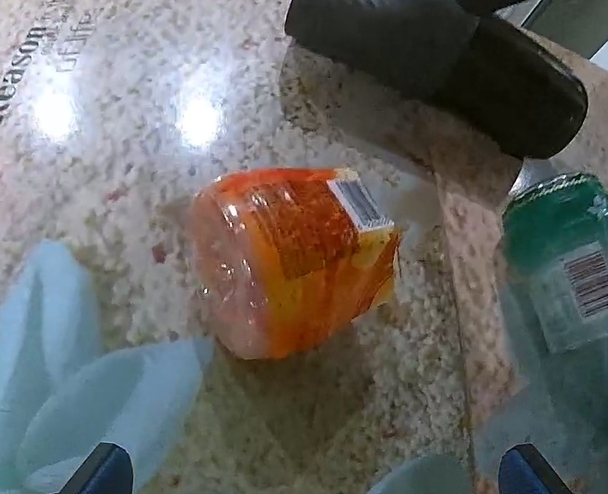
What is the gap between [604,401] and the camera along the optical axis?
0.665 feet

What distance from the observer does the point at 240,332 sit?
14.5 cm

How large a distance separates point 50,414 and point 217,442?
70mm

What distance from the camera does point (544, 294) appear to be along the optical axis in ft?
0.613

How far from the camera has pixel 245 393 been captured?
16.6cm

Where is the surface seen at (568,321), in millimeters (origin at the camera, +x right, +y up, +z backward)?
(121, -30, -173)

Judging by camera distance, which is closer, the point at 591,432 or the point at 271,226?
the point at 271,226

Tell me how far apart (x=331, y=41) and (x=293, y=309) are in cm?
16.6

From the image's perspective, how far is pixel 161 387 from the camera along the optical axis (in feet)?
0.524

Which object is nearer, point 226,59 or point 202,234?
point 202,234

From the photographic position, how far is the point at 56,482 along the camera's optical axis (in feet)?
0.438

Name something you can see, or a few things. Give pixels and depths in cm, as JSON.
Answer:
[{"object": "orange jar", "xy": [293, 263], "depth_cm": 12.5}]

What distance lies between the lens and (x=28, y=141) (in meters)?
0.193

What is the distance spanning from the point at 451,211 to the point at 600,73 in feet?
1.069

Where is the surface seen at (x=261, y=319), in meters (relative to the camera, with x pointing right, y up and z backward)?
(-0.013, -0.021, -0.129)

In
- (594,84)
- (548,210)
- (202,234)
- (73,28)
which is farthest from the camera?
(594,84)

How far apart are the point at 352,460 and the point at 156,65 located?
0.755 feet

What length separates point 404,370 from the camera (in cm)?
18.4
